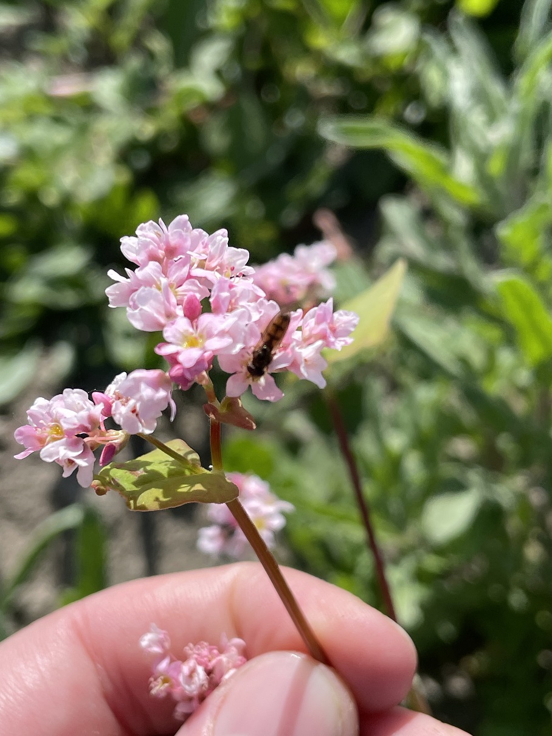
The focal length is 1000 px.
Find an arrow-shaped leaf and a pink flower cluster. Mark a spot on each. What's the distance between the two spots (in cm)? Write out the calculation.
Arrow-shaped leaf: at (164, 480), depth ≈ 11.0 cm
Pink flower cluster: at (227, 305), depth ≈ 11.1 cm
Offset across the image ≈ 2.1 cm
Depth offset = 11.1 − 11.0 = 0.1 cm
Straight-line distance = √(offset across the image² + depth offset²) = √(2.1² + 0.1²) = 2.1 cm
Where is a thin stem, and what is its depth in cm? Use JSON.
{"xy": [372, 543], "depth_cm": 14.5}
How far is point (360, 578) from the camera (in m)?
0.215
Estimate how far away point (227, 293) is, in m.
0.111
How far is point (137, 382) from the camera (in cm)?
10.7
